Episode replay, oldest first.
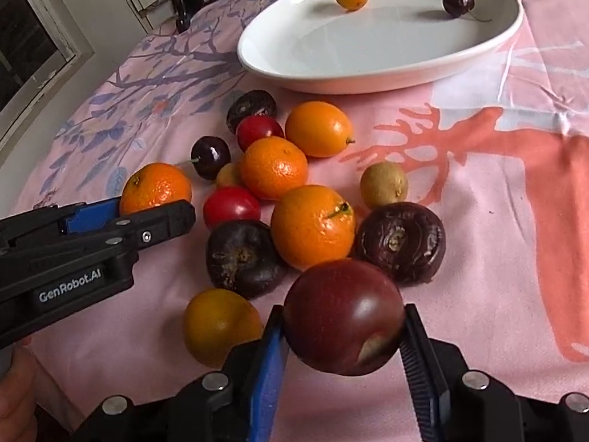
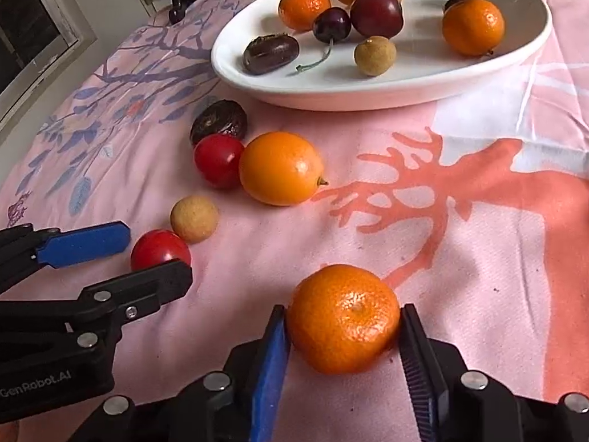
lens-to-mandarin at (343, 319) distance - 10.6 cm.
